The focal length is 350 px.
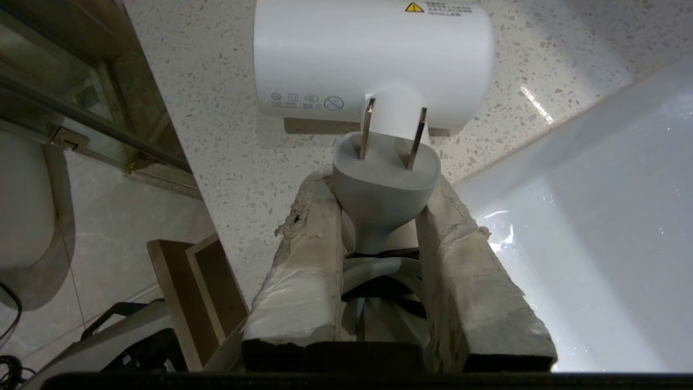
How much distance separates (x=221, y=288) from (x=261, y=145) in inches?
22.23

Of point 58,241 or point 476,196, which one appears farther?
point 58,241

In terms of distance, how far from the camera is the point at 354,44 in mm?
204

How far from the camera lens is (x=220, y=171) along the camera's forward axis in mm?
276

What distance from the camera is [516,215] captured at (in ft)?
1.140

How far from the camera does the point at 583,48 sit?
26.6cm

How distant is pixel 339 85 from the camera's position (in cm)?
21.6

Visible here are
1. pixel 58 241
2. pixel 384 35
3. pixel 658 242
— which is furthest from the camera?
pixel 58 241

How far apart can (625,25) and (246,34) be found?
0.998 ft

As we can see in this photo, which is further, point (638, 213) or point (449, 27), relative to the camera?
point (638, 213)

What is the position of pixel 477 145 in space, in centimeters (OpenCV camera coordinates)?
(9.5, -3.7, 26.3)

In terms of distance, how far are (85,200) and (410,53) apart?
1.393 metres

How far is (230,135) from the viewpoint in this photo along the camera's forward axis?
0.929 feet

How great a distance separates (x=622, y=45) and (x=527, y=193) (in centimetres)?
14.3

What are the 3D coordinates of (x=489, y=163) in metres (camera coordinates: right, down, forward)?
(0.104, -0.023, 0.261)

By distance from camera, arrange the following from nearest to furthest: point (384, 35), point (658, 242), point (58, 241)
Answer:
point (384, 35), point (658, 242), point (58, 241)

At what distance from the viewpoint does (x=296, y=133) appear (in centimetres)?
27.7

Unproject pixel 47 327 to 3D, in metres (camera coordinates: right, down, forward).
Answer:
(-1.007, 0.439, 1.133)

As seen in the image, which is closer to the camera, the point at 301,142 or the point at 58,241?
the point at 301,142

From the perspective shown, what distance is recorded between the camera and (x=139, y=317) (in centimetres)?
88.2

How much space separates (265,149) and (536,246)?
0.272 m

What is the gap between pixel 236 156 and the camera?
27.7 centimetres

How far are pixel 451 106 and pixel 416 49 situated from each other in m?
0.044
